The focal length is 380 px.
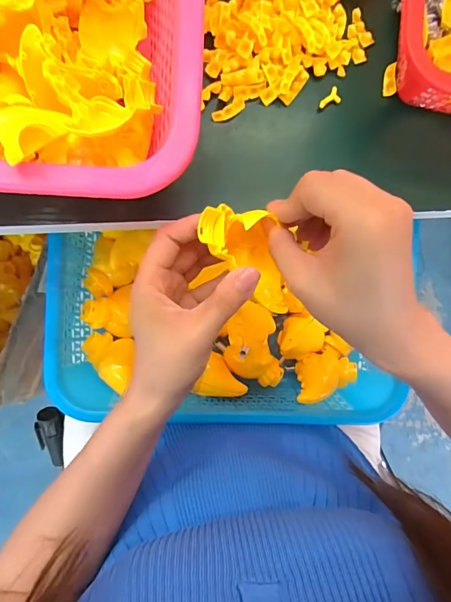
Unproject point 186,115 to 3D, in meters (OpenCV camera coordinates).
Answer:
(-0.022, -0.108, 0.234)

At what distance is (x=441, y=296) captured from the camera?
3.745ft

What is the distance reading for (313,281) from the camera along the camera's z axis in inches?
8.51

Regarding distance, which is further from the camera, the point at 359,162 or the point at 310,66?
the point at 359,162

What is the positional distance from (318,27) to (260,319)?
0.247 metres

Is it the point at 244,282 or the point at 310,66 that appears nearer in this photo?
the point at 244,282

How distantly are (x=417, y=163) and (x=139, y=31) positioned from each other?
0.284 m

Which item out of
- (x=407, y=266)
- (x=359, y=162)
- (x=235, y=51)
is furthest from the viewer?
(x=359, y=162)

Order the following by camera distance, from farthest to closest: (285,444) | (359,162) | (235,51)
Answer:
(359,162) > (285,444) > (235,51)

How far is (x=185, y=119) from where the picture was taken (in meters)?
0.234

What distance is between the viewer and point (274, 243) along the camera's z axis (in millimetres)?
234

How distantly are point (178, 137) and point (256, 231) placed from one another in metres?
0.077

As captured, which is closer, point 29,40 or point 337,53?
point 29,40

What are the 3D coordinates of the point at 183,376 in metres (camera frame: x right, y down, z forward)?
(-0.027, 0.049, 0.242)

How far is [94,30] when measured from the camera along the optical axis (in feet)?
0.977

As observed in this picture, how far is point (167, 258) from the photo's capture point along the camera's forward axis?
256 mm

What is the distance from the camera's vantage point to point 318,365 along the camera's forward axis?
0.415 m

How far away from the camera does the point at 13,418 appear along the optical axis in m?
1.008

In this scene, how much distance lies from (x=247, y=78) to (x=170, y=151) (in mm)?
141

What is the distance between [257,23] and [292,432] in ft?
1.169

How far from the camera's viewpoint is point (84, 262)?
405mm

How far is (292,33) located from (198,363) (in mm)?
275

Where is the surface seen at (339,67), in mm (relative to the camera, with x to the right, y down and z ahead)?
(99, -199, 340)
